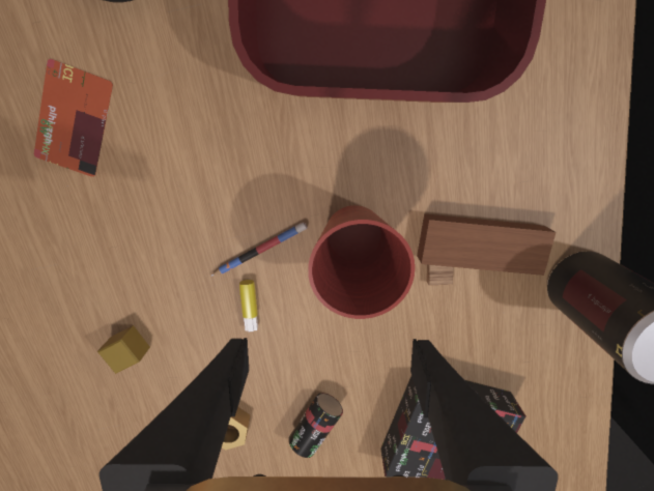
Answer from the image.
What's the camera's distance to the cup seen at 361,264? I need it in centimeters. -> ~39.6 centimeters.
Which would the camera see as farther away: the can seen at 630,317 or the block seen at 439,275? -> The block.
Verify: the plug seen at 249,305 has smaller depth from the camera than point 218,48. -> Nope.
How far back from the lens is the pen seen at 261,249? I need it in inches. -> ~15.7 inches.
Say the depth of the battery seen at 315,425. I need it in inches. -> ~17.1 inches.
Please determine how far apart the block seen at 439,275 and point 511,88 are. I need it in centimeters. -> ~17.5 centimeters.
